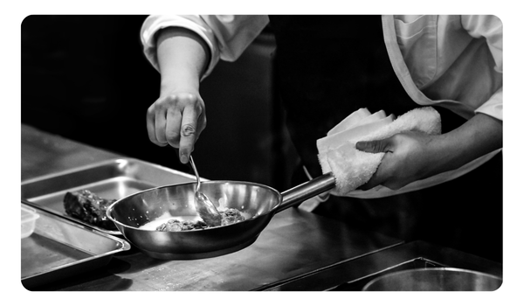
Operator: I'd like to know which is nearer the camera: the folded kitchen towel near (x=365, y=162) or the baking tray near (x=99, y=184).
Robot: the folded kitchen towel
Operator: What is the true length of the food in pan near (x=200, y=224), not its size in pixels?
Robot: around 0.13 metres
Operator: How far into the scene is the rolled-up sleeve near (x=210, y=31), counting from the camera?
Robot: around 1.84 metres
